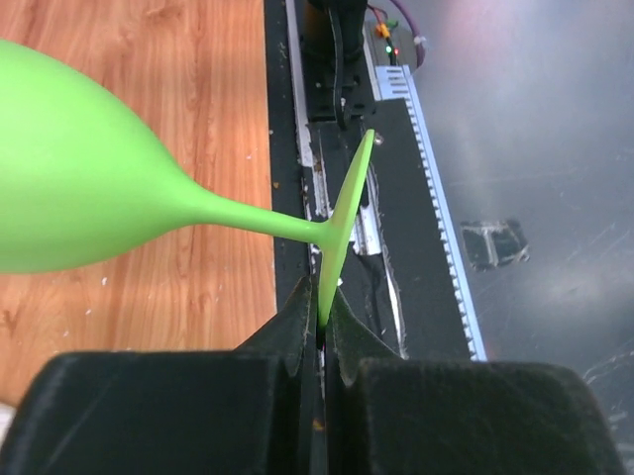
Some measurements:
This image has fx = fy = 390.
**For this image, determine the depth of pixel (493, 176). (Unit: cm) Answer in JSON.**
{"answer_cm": 37}

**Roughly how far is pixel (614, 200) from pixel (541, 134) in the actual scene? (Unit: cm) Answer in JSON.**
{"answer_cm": 9}

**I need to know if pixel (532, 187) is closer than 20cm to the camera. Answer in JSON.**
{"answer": false}

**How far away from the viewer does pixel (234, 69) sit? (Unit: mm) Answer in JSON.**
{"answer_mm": 411}

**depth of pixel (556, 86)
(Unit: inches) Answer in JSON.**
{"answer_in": 17}

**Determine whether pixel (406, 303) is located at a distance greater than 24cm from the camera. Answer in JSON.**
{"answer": true}

